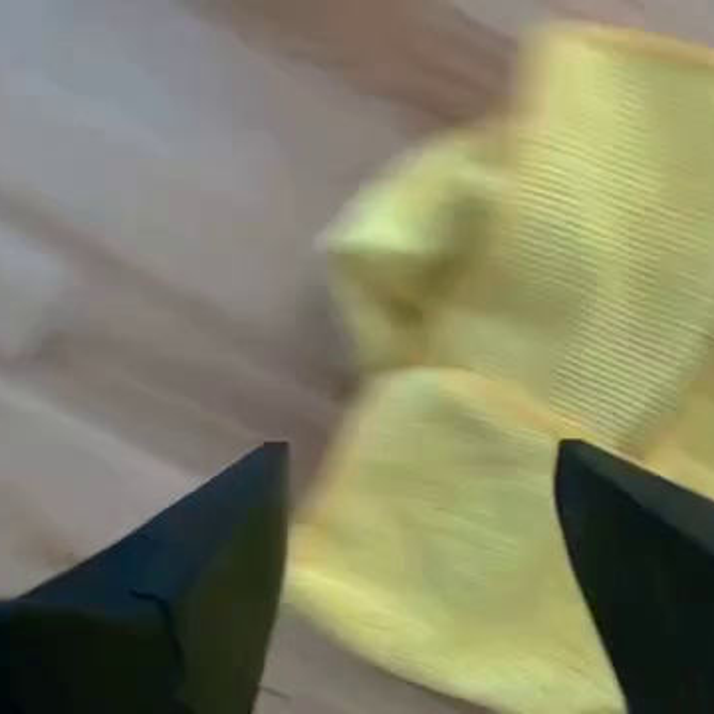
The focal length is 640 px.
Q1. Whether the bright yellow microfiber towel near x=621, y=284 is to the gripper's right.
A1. Yes.

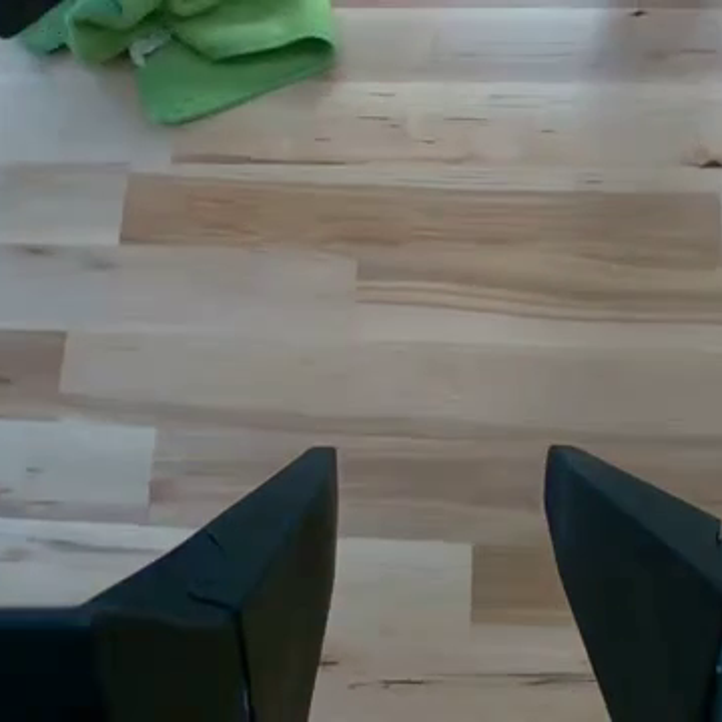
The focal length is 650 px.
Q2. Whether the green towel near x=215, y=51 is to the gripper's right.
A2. No.

